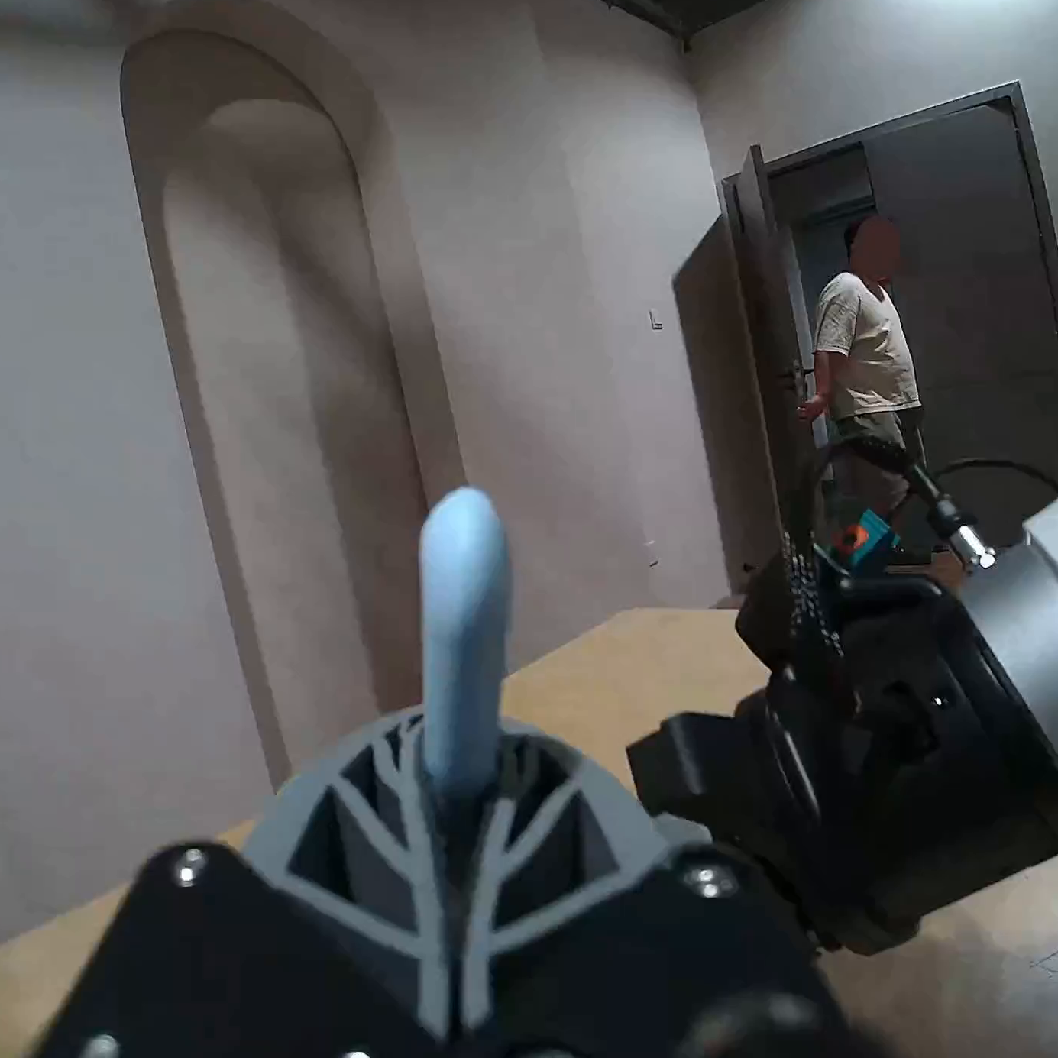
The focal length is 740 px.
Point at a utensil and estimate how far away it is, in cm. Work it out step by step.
Position in the image: (466, 626)
Edges: (422, 655), (506, 653)
Apparent size = sqrt((506 - 422)^2 + (655 - 653)^2) = 84 px
True size: about 1.0 cm
Depth = focal length * true size / apparent size = 740 * 1.0 / 84 = 8.8 cm
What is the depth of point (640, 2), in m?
3.549
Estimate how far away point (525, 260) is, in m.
2.392
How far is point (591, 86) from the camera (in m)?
3.276
